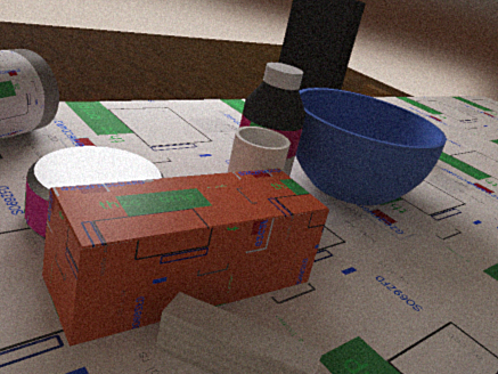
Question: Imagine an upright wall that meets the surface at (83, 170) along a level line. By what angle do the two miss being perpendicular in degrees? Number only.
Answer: 0

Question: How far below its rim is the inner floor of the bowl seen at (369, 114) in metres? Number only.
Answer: 0.07

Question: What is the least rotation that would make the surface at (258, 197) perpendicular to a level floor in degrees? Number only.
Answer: 90

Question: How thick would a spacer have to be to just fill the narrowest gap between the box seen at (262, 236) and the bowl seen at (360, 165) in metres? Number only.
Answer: 0.08

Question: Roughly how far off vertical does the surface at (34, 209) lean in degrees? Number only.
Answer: 0

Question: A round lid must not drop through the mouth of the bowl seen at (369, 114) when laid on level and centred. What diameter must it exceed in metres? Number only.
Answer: 0.14

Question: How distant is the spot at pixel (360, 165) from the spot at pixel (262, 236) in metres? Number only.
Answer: 0.15

